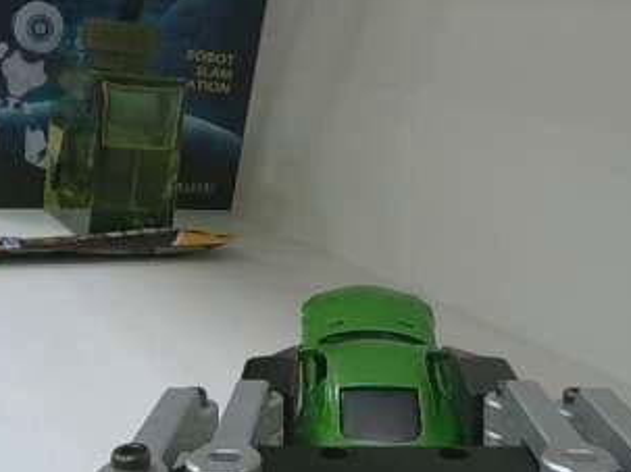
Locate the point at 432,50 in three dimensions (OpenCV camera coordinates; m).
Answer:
(0.059, -0.094, 0.407)

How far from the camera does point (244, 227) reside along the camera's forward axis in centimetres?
51.5

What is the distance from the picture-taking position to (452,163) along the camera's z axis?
0.40 metres

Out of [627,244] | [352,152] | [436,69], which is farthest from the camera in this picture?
[352,152]

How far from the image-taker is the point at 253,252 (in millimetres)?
455

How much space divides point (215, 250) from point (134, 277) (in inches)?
2.92

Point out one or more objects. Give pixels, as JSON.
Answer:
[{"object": "tiny green toy car", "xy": [371, 360]}]

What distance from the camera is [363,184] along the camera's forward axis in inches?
17.83

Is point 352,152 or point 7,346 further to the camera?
point 352,152

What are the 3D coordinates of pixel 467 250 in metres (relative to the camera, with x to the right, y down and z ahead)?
(0.073, 0.007, 0.394)

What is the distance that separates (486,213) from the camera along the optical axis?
383 mm

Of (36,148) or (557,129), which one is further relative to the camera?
(36,148)

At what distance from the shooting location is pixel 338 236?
0.47m

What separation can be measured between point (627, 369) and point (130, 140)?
0.26m

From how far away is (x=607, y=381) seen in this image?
12.87 inches

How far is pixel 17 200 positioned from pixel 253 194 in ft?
0.48

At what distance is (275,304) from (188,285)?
1.64 inches

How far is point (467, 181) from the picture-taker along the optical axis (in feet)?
1.29
